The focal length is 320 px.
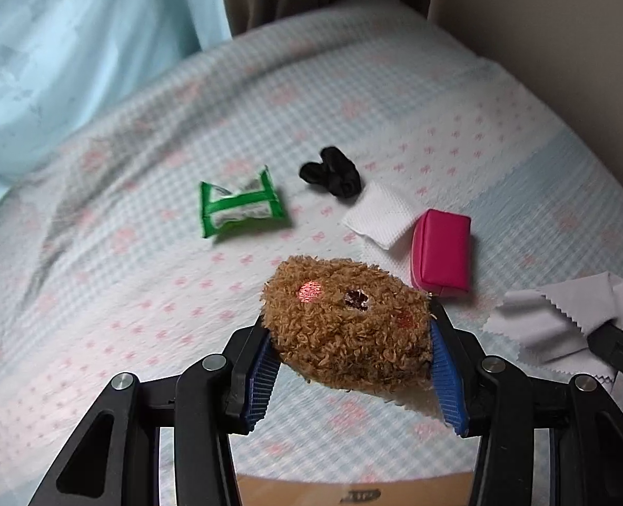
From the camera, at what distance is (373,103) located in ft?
1.566

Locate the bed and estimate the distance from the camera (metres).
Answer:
(91, 319), 0.384 metres

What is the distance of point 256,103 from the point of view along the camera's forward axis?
48.4cm

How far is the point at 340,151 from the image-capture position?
408 mm

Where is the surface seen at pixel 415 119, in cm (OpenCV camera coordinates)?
(16.0, -20.8, 46.0)

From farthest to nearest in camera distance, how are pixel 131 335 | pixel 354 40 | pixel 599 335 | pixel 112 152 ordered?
pixel 354 40 > pixel 112 152 > pixel 131 335 > pixel 599 335

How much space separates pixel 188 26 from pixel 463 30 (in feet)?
2.403

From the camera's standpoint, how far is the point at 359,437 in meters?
0.321

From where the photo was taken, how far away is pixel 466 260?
1.122 feet

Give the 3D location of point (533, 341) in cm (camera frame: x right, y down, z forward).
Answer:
(11.1, 4.9, 13.5)

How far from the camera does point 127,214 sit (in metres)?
0.439

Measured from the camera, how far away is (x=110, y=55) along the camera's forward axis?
1.893 ft

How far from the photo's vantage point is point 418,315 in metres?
0.099

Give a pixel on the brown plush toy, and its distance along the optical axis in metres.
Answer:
(349, 325), 0.094 metres

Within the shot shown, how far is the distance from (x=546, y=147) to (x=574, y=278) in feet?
0.791

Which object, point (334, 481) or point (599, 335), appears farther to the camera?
point (334, 481)

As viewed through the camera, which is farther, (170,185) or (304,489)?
(170,185)

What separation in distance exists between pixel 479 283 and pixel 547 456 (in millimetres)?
261

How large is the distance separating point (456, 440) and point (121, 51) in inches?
39.12
